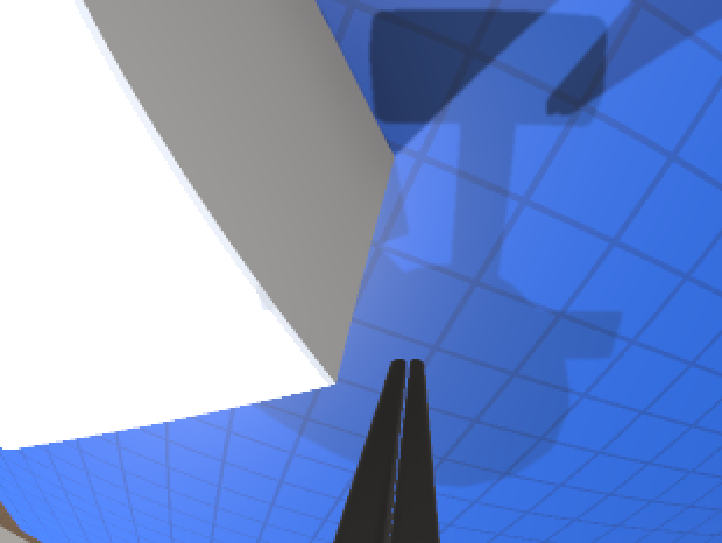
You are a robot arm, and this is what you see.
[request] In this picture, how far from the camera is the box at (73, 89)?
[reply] 5.5 cm
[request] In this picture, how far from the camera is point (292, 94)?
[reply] 9.6 cm
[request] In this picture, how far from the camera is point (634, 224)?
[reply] 14.9 cm
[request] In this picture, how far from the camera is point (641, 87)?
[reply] 12.2 cm
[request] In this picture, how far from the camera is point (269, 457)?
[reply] 26.3 cm
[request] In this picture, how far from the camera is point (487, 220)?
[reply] 15.8 cm
